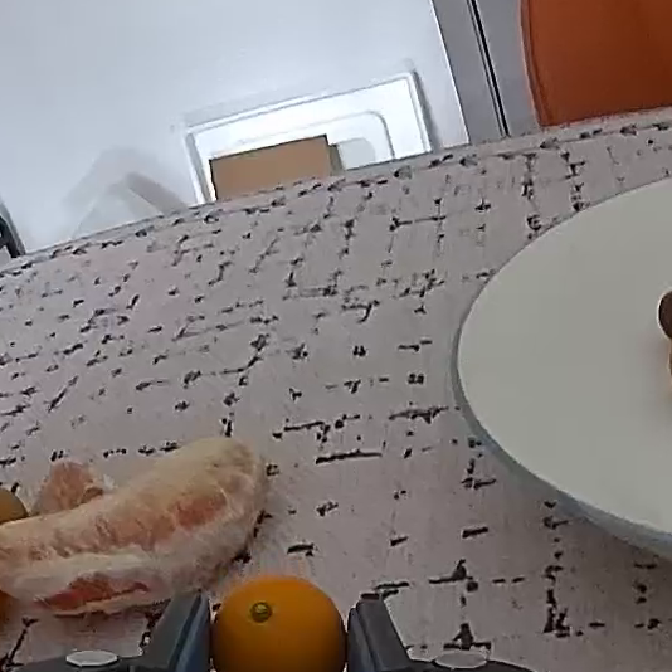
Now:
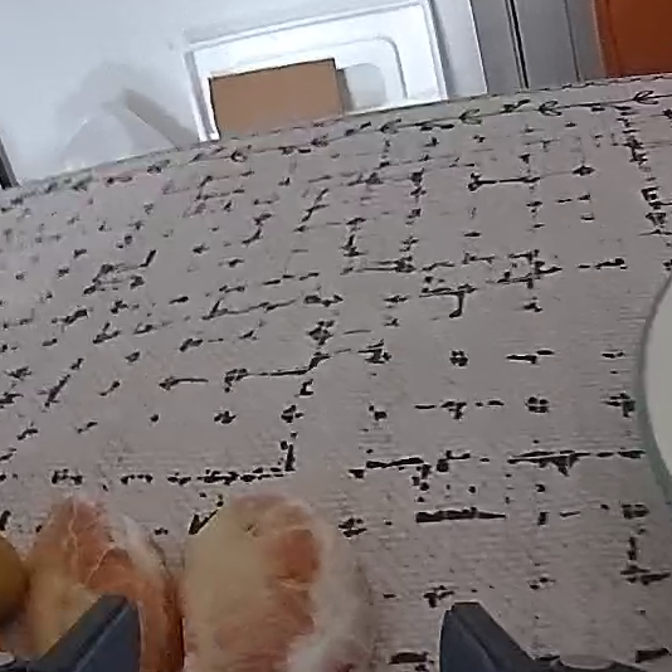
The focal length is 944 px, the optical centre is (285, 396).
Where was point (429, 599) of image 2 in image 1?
[319, 511]
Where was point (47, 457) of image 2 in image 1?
[47, 444]
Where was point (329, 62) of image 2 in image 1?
[321, 138]
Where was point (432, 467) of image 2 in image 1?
[331, 426]
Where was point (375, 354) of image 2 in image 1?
[298, 353]
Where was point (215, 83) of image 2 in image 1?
[215, 163]
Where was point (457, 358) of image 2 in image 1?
[358, 351]
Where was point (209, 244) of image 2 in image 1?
[181, 288]
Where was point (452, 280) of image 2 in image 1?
[365, 297]
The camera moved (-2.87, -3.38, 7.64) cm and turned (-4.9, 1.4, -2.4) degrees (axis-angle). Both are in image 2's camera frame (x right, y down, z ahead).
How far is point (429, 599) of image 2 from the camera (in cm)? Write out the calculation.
In image 1: (319, 511)
Lens distortion: small
Without the rotation = (319, 511) rotated by (4.9, -1.4, 2.4) degrees = (293, 431)
Disparity in y = 431 − 599 = -168 px
Pixels from centre = 431 − 396 = 35 px
Depth = (focal length × move down − pixels from centre × move ahead) ÷ disparity = (944 × (-3.38) − 35 × 7.64) ÷ (-168) = (-3190.72 − 267.4) ÷ (-168) = -3458.12 ÷ (-168) = 20.6 cm
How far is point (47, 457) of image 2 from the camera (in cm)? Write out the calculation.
In image 1: (47, 444)
Lens distortion: small
Without the rotation = (47, 444) rotated by (4.9, -1.4, 2.4) degrees = (22, 353)
Disparity in y = 353 − 457 = -104 px
Pixels from centre = 353 − 396 = -43 px
Depth = (focal length × move down − pixels from centre × move ahead) ÷ disparity = (944 × (-3.38) − (-43) × 7.64) ÷ (-104) = (-3190.72 − (-328.52)) ÷ (-104) = -2862.2 ÷ (-104) = 27.5 cm
